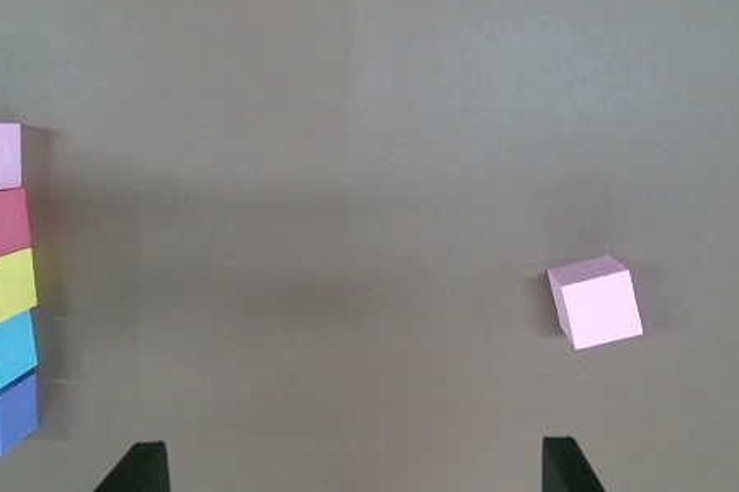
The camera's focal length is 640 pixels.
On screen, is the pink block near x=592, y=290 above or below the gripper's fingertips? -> above
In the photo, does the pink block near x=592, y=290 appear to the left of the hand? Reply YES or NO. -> NO
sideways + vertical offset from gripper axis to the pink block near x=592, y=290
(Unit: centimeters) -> 18.3 cm right; 4.5 cm down
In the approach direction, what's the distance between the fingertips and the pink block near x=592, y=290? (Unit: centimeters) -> 37.9 cm
